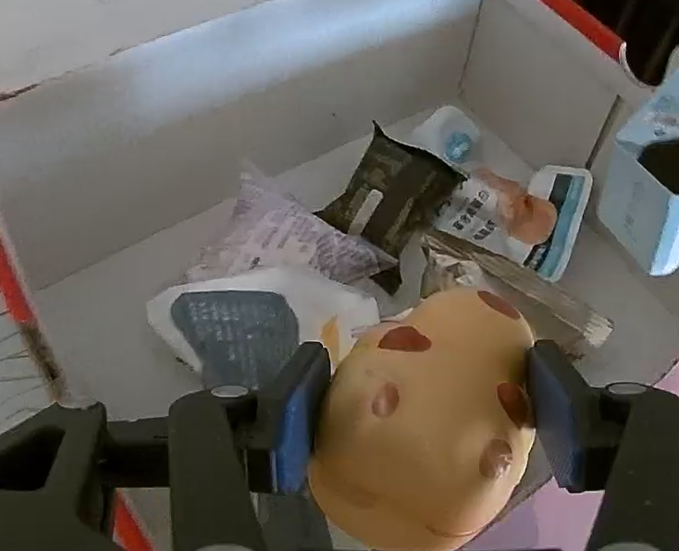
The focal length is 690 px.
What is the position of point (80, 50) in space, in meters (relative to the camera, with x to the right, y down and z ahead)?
(-0.174, -0.142, 0.416)

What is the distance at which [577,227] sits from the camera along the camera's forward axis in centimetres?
32.7

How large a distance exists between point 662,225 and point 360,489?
0.342 ft

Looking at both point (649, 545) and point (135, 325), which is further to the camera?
point (135, 325)

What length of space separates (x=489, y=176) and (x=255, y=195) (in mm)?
136

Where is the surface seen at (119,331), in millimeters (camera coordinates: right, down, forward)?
(-101, 27, 306)

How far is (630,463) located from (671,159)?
0.111 meters

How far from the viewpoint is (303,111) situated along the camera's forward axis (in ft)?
1.111

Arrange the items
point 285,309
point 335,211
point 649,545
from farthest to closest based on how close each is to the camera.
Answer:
point 335,211
point 285,309
point 649,545

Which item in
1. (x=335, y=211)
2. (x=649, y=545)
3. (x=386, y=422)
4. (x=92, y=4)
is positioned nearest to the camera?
(x=649, y=545)

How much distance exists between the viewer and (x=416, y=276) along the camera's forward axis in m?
0.316

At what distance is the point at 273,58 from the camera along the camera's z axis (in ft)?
0.982

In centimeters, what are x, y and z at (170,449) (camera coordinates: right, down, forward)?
(-2.3, 2.4, 8.9)

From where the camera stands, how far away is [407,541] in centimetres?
12.6

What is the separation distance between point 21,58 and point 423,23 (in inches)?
10.45

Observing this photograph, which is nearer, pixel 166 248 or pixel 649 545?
pixel 649 545

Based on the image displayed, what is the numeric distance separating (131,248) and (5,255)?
127 millimetres

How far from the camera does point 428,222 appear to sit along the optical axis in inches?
13.11

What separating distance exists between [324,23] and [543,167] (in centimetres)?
14.0

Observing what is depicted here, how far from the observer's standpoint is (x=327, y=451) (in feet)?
0.422

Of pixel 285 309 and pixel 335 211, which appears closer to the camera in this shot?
pixel 285 309

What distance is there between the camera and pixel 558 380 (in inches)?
4.59

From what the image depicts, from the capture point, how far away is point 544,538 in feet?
0.882
